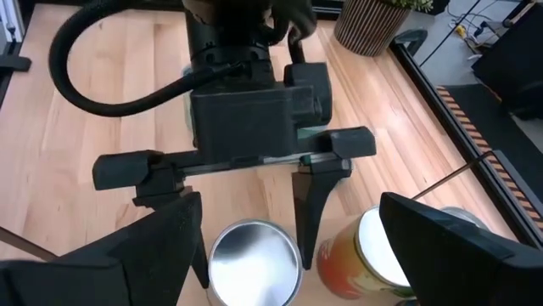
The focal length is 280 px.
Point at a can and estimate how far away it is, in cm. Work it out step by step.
Pixel: (255, 258)
Opposite edges: (209, 262), (300, 262)
Span in pixels = 300 − 209 = 91 px
Real span ≈ 6.7 cm
Distance = focal length × real span ÷ span in pixels = 280 × 6.7 ÷ 91 = 20.6 cm
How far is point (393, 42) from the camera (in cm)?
64.0
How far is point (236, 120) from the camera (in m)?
0.121
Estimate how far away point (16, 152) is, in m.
0.344
